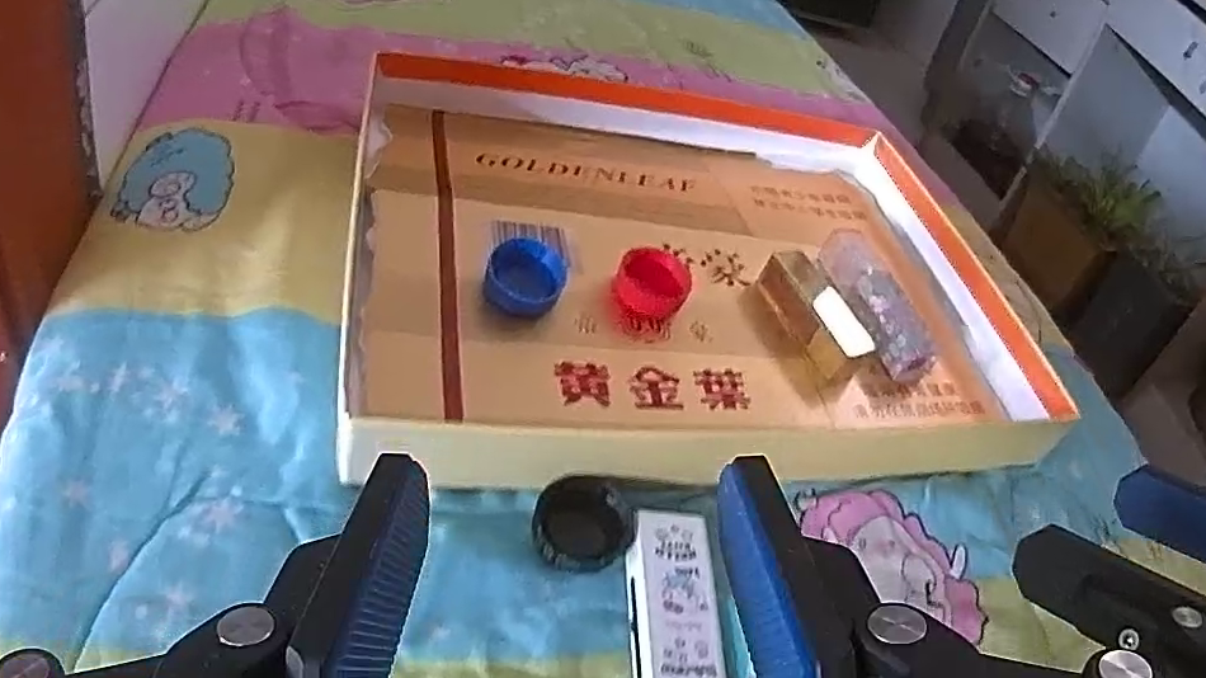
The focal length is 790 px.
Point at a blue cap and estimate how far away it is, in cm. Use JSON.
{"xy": [526, 274], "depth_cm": 29.9}
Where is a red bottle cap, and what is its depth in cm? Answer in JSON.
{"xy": [653, 279], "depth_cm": 32.1}
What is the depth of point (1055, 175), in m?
1.338
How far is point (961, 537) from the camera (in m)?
0.261
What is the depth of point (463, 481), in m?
0.228
